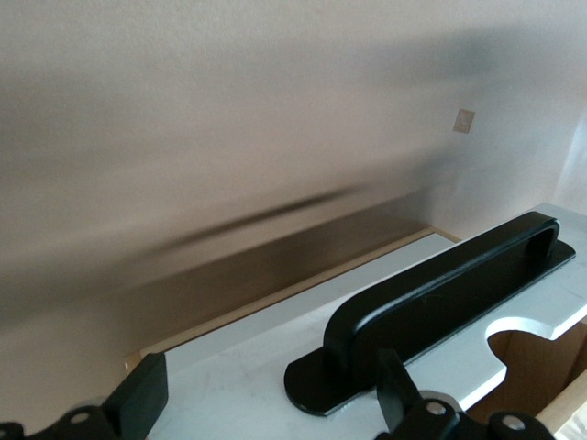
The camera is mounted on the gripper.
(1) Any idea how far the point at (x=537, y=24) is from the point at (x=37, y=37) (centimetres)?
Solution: I get 46.6 cm.
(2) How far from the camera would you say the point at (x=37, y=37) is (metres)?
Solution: Somewhere near 0.179 m.
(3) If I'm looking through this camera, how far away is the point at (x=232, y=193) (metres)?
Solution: Roughly 0.272 m.
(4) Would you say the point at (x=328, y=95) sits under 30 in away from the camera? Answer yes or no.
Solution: Yes.
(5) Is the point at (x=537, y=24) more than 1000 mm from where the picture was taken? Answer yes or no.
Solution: No.
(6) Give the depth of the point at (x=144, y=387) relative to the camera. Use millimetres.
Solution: About 128 mm from the camera.
